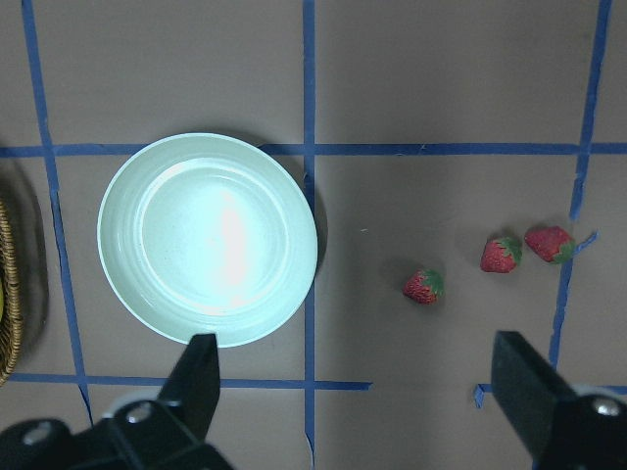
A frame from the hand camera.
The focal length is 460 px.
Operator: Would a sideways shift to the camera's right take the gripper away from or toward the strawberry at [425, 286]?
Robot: Toward.
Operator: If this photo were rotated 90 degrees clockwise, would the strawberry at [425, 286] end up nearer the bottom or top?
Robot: Bottom.
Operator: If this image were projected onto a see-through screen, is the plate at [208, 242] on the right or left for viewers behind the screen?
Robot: Right.
